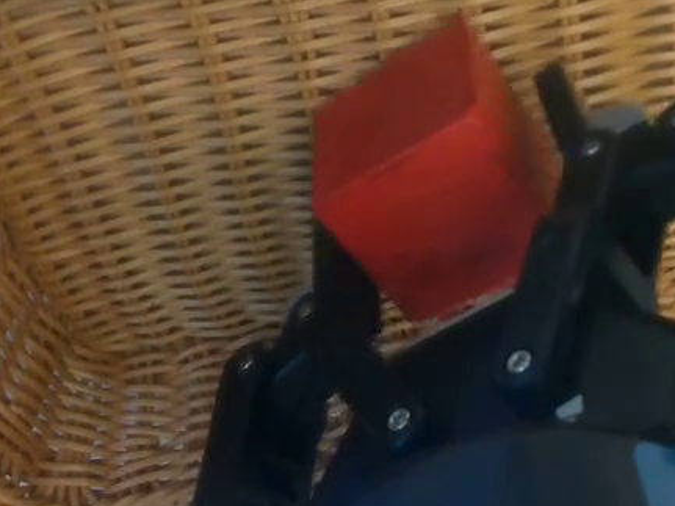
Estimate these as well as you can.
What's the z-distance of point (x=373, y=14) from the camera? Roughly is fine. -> Looking through the camera, point (x=373, y=14) is about 27 cm away.
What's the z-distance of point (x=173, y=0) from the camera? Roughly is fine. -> Looking through the camera, point (x=173, y=0) is about 26 cm away.
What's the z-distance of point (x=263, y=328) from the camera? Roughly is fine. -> Looking through the camera, point (x=263, y=328) is about 33 cm away.
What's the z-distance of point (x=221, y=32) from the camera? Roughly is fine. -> Looking through the camera, point (x=221, y=32) is about 27 cm away.
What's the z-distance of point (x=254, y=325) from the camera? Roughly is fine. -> Looking through the camera, point (x=254, y=325) is about 33 cm away.
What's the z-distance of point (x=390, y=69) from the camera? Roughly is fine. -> Looking through the camera, point (x=390, y=69) is about 26 cm away.
